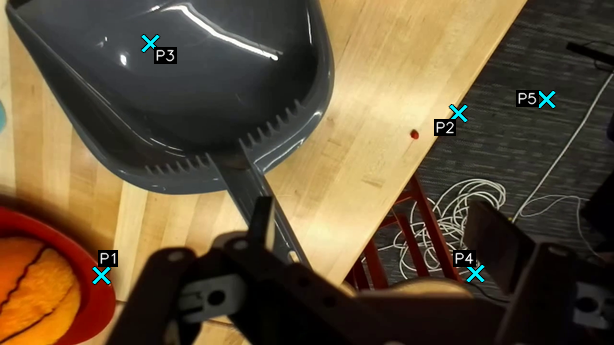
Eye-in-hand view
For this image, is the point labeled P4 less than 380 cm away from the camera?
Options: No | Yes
Yes
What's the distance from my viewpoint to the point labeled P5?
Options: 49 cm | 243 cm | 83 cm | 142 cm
142 cm
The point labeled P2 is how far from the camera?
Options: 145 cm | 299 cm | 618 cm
145 cm
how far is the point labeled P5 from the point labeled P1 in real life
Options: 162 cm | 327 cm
162 cm
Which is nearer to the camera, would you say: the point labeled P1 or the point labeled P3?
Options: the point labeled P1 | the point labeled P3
the point labeled P3
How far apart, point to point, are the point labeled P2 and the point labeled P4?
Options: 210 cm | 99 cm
99 cm
